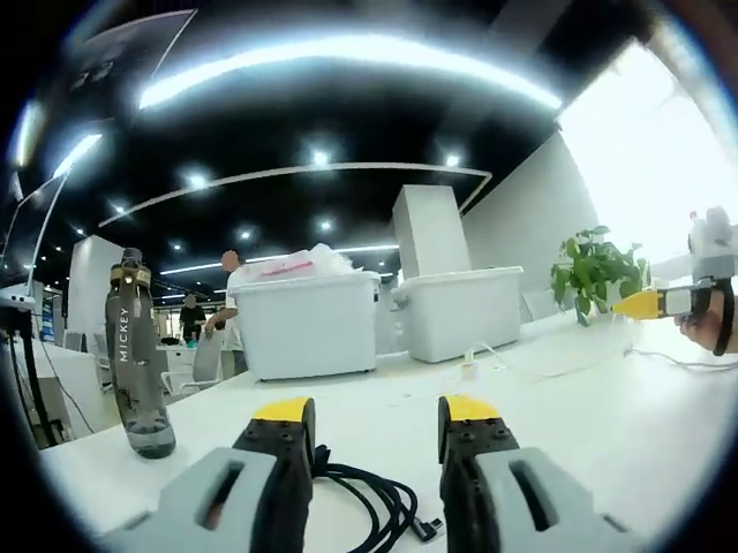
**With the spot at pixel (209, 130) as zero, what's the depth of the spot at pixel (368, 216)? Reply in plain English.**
Along the depth axis, the spot at pixel (368, 216) lies beyond the spot at pixel (209, 130) by 2.41 m.

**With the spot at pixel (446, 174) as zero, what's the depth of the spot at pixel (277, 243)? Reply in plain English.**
Along the depth axis, the spot at pixel (277, 243) lies beyond the spot at pixel (446, 174) by 1.34 m.

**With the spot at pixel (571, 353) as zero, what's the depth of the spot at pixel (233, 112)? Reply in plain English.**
Along the depth axis, the spot at pixel (233, 112) lies beyond the spot at pixel (571, 353) by 1.30 m.

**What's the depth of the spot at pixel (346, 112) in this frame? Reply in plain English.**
The spot at pixel (346, 112) appears at a camera distance of 2.04 m.

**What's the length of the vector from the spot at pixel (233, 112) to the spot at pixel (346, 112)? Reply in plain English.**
Taking depth into account, the spot at pixel (233, 112) and the spot at pixel (346, 112) are 1.19 m apart.

